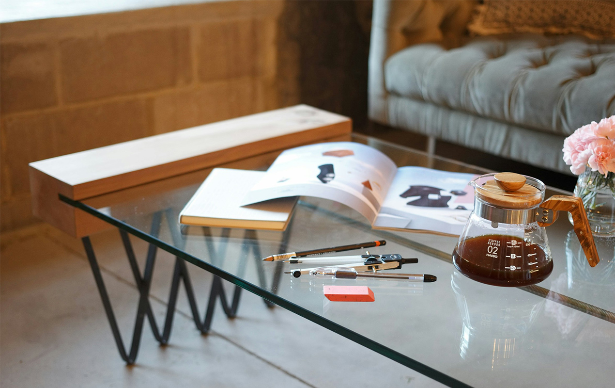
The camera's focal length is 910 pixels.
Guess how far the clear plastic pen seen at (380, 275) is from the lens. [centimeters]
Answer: Approximately 105 cm.
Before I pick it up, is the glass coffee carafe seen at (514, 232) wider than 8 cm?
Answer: Yep.
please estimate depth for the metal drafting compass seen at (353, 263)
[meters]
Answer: Approximately 1.08 m.
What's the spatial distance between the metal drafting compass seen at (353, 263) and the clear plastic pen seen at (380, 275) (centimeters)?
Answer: Approximately 4 cm.
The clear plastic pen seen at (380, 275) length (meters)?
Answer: Approximately 0.14 m.
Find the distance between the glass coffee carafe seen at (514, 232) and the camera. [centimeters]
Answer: Approximately 101 cm.
